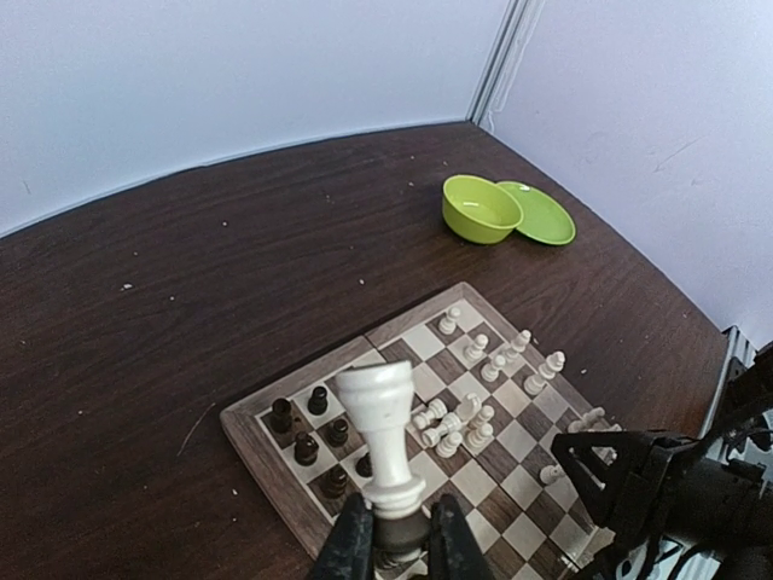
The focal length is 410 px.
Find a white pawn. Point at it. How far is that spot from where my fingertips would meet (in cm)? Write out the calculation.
Where the fingertips would meet: at (402, 513), depth: about 9.3 cm
White pawn: at (436, 410), depth: about 31.4 cm
Ahead = object depth - fingertip depth = 31.4 - 9.3 = 22.1 cm
Right of the fingertips: about 2.9 cm
Down from the fingertips: about 3.2 cm
Total distance = sqrt(ahead^2 + right^2 + down^2) = sqrt(22.1^2 + 2.9^2 + 3.2^2) = 22.5 cm
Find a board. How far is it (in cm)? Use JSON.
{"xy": [533, 528], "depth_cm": 27.6}
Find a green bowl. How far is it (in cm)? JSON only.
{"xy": [487, 208], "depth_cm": 56.0}
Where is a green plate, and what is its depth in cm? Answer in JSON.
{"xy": [546, 224], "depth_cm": 61.2}
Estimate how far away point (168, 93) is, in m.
0.417
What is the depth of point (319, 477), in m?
0.269
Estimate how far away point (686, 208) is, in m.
0.614
